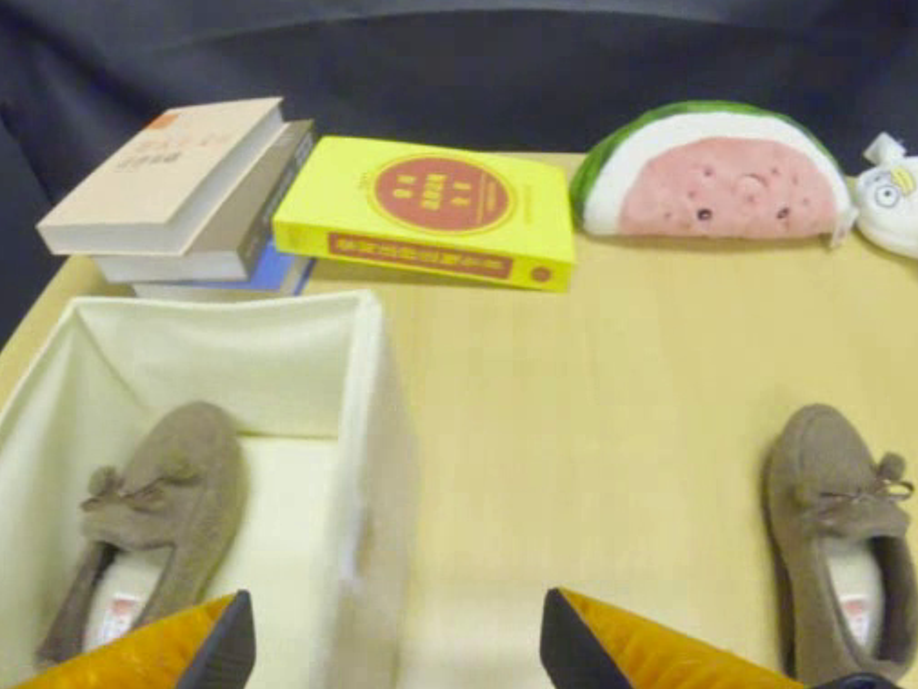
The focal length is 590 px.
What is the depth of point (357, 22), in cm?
67.6
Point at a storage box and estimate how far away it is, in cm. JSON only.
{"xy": [288, 357], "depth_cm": 31.0}
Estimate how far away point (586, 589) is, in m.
0.30
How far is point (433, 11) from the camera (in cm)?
65.9
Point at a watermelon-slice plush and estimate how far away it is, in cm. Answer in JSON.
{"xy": [708, 171], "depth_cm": 48.3}
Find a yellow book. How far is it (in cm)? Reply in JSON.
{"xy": [391, 202], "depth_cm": 52.2}
